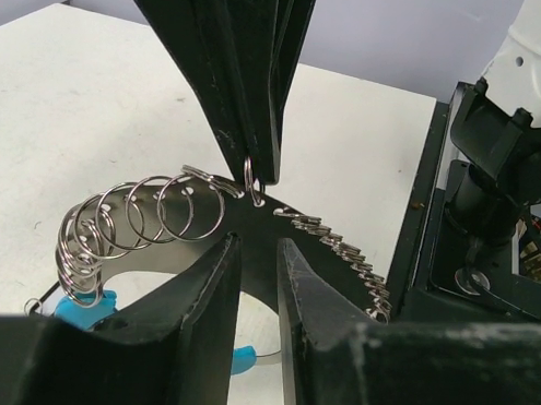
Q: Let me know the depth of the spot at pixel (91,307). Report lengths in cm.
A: Depth: 17.5 cm.
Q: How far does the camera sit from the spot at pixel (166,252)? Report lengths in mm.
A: Maybe 160 mm.
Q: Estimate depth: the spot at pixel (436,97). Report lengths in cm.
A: Maybe 67.0 cm.
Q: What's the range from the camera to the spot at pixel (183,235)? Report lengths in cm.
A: About 15.2 cm.
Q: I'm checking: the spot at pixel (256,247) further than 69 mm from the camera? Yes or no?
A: Yes
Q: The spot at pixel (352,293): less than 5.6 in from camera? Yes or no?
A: No
